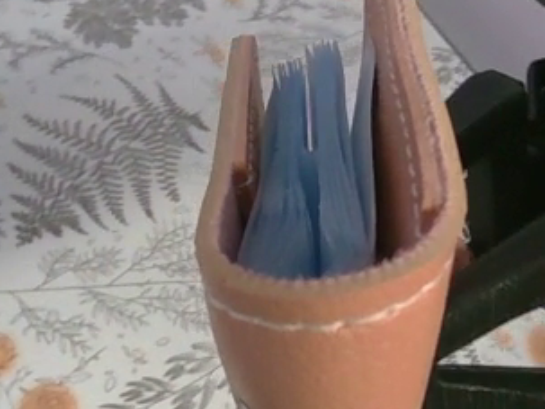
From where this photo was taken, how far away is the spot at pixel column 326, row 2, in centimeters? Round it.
66 cm.

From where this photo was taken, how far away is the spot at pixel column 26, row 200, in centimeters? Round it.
45 cm.

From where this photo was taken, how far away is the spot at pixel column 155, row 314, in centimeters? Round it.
45 cm.

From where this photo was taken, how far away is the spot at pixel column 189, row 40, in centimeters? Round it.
57 cm.

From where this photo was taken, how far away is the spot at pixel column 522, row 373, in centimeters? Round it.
16 cm.

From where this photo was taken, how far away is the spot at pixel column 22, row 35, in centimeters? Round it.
52 cm.

